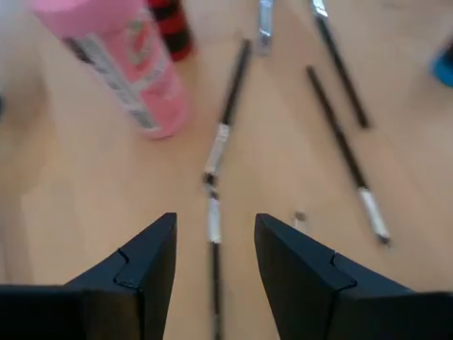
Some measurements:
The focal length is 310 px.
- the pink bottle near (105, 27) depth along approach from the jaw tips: 5.9 centimetres
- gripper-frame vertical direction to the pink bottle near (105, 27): Up
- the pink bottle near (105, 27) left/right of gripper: Left
